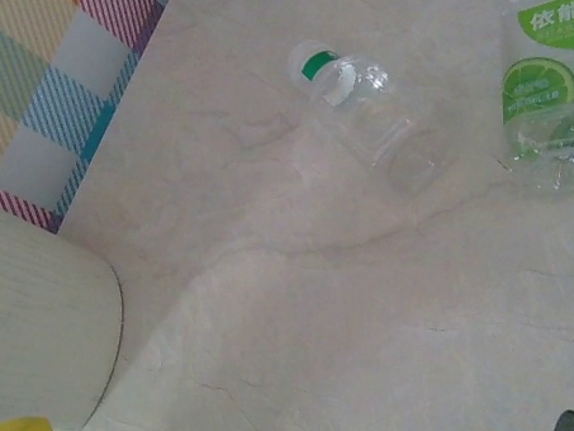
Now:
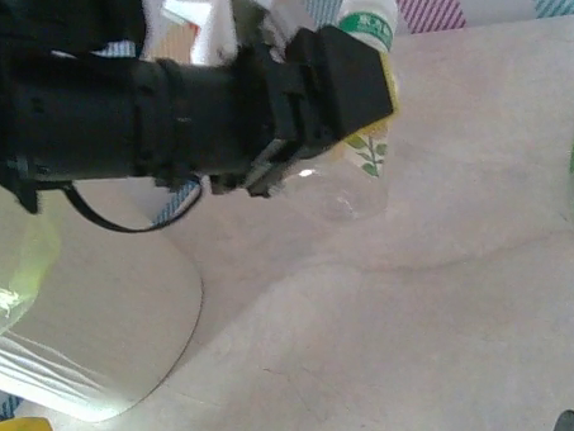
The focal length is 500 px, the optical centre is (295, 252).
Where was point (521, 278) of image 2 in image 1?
[464, 248]
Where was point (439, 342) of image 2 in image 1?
[383, 337]
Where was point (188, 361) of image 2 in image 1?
[120, 383]
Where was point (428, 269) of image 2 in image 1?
[360, 245]
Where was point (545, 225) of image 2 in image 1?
[482, 176]
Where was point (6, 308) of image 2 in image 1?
out of view
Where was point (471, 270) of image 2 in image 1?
[408, 243]
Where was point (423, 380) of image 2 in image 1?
[373, 385]
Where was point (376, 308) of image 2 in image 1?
[310, 300]
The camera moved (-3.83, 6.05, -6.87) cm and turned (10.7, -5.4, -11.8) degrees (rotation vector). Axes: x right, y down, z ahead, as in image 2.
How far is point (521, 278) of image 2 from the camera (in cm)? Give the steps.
Same point in image 1: (464, 248)
Lens distortion: small
With the camera's turn undone = (464, 248) rotated by (-10.7, 5.4, 11.8) degrees = (510, 386)
Parallax in y = 386 - 278 = 108 px
Pixels from centre = 386 - 252 = 134 px
Depth = (focal length * move down - pixels from centre * move ahead) / parallax = (500 * 6.05 - 134 * (-6.87)) / 108 = (3025 - (-920.58)) / 108 = 3945.58 / 108 = 36.5 cm
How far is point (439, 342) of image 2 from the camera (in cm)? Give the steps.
Same point in image 1: (383, 337)
Lens distortion: small
With the camera's turn undone = (383, 337) rotated by (-10.7, 5.4, 11.8) degrees = (408, 463)
Parallax in y = 463 - 342 = 121 px
Pixels from centre = 463 - 252 = 211 px
Depth = (focal length * move down - pixels from centre * move ahead) / parallax = (500 * 6.05 - 211 * (-6.87)) / 121 = (3025 - (-1449.57)) / 121 = 4474.57 / 121 = 37.0 cm
